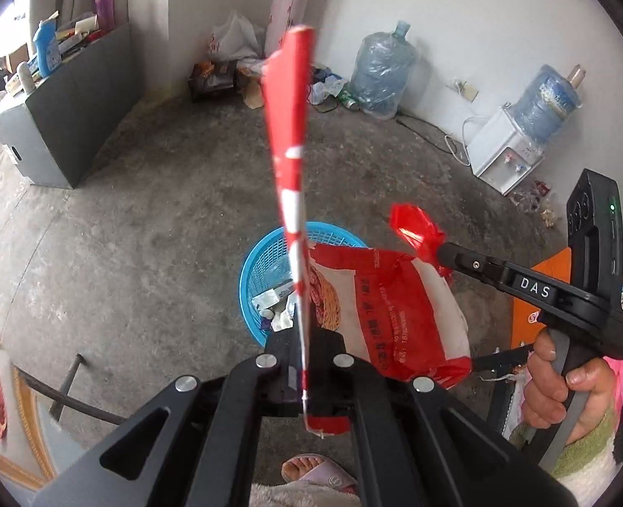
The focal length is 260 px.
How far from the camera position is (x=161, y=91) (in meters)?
0.85

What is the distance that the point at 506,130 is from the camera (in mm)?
831

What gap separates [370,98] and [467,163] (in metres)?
0.62

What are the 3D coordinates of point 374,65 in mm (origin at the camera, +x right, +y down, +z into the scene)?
(279, -812, 868)

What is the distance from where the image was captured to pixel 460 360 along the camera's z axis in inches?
4.94

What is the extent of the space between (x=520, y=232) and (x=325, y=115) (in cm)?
116.0

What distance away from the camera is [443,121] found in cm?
117.2

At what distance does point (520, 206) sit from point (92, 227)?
2.00m

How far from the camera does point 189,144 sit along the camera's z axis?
0.76 metres

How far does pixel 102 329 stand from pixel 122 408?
205 mm

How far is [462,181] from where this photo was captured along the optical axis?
102.6cm

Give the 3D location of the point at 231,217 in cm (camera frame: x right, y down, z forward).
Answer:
(-21.9, -9.9, 67.4)

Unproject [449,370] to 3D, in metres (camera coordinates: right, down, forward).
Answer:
(0.082, 0.069, 0.124)

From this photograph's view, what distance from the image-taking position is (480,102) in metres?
0.97

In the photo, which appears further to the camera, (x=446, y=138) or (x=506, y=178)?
(x=446, y=138)

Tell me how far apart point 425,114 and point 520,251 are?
2.942 ft

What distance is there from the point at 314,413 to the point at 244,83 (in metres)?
1.16

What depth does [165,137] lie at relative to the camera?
2.462 feet

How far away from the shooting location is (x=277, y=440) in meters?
0.47

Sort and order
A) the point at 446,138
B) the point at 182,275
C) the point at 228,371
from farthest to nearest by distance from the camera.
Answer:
1. the point at 446,138
2. the point at 182,275
3. the point at 228,371

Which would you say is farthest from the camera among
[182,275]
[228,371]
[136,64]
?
[136,64]

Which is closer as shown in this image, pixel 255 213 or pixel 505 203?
pixel 255 213

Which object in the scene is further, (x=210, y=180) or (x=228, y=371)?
(x=210, y=180)
